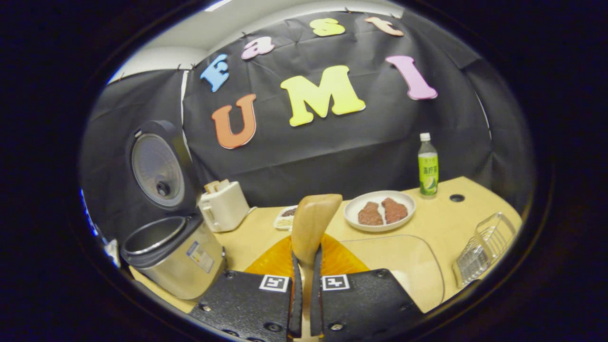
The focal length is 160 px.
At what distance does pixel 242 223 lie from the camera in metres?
0.540

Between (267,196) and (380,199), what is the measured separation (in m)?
0.547

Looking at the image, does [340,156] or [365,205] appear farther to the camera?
[340,156]

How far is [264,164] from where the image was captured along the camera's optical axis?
74.7 cm

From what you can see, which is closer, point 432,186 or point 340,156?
point 432,186

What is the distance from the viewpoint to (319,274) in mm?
70

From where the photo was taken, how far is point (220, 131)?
0.776m

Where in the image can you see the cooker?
(171, 253)

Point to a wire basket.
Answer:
[485, 247]

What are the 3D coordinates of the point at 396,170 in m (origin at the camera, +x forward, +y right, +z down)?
(0.585, 0.404, -0.015)

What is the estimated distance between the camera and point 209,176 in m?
0.838

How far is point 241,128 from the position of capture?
2.469 ft

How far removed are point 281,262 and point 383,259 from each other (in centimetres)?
24.7

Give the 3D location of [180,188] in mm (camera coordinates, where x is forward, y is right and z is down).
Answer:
(255, -274, 36)

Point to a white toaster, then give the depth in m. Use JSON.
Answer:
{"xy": [223, 205], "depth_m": 0.476}

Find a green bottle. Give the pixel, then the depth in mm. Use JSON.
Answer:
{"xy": [427, 166], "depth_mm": 340}

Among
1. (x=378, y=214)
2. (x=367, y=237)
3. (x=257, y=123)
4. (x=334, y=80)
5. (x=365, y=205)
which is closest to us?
(x=367, y=237)

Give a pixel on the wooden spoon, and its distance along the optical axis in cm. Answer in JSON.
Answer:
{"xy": [311, 223], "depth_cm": 9.7}

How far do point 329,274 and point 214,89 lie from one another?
116.1cm

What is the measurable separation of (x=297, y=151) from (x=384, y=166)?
397 millimetres

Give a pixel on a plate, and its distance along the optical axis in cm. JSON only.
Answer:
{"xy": [380, 211], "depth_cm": 38.8}

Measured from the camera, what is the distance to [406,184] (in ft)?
1.922

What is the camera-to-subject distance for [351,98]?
585 millimetres
